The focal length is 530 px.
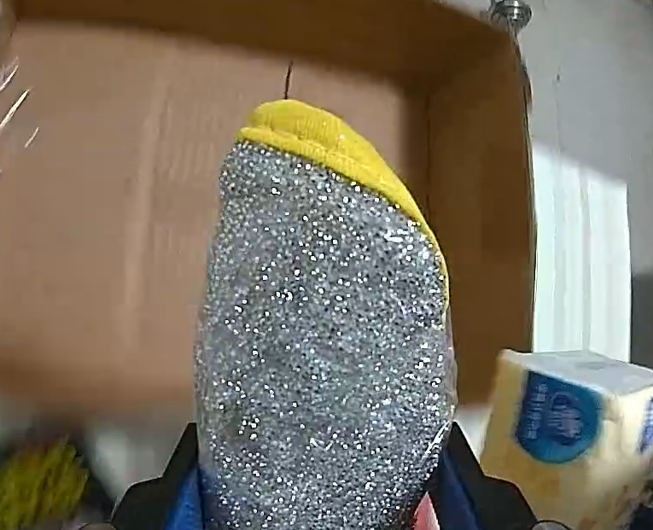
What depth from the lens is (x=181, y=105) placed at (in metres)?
0.330

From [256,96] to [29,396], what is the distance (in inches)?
9.74

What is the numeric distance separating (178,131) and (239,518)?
0.921ft

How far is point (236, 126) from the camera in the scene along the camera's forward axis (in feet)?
1.132

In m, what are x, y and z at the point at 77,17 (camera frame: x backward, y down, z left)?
(-0.291, -0.167, 0.163)

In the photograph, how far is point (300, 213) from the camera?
0.102 meters

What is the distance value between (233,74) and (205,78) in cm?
2.1

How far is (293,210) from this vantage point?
0.102 m

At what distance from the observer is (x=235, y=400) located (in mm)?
98

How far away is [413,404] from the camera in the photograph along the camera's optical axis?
0.101 meters

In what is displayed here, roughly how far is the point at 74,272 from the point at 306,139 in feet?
0.772

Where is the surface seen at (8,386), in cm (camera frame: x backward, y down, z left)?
(-26.2, 6.9, 18.7)

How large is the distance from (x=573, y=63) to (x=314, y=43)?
166.6 cm

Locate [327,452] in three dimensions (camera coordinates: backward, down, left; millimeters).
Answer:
(-97, 36, 0)

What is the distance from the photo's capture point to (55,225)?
11.30 inches

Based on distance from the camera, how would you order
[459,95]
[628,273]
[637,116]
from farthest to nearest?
[637,116] → [628,273] → [459,95]

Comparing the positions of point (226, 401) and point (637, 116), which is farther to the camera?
point (637, 116)

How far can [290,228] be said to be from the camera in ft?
0.332

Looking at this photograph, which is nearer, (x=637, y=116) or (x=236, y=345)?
(x=236, y=345)

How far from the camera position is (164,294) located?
0.310 metres

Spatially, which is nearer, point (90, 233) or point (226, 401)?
point (226, 401)

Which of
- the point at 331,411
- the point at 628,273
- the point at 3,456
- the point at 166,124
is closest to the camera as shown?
the point at 331,411
